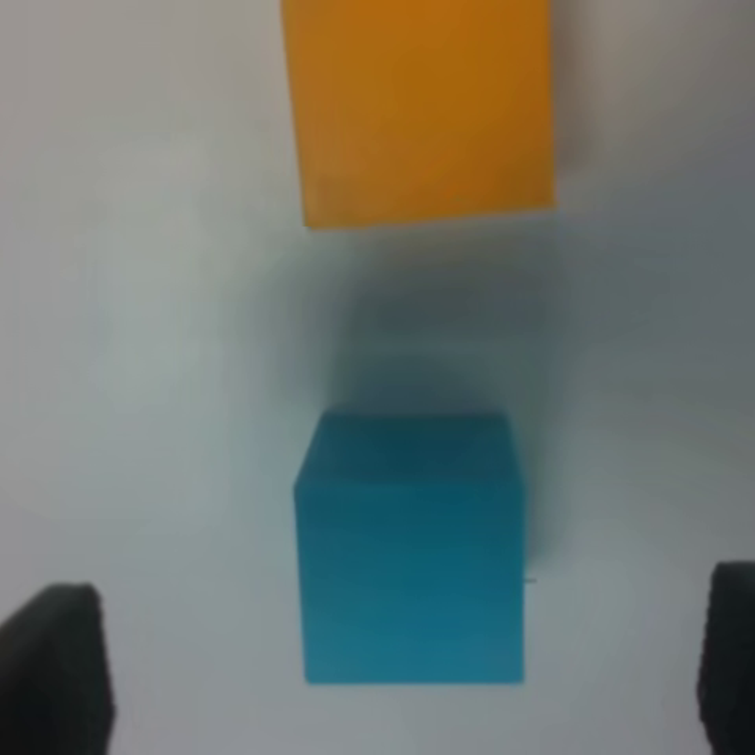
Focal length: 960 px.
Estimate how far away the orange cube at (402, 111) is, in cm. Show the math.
Actual size ~ 4.1 cm
Opposite edges: (293, 115), (552, 107)
Apparent size = sqrt((552 - 293)**2 + (115 - 107)**2) = 259 px
Depth = focal length * actual size / apparent size = 960 * 4.1 / 259 = 15.2 cm
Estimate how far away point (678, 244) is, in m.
0.194
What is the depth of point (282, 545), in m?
0.216
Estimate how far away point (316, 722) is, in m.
0.228
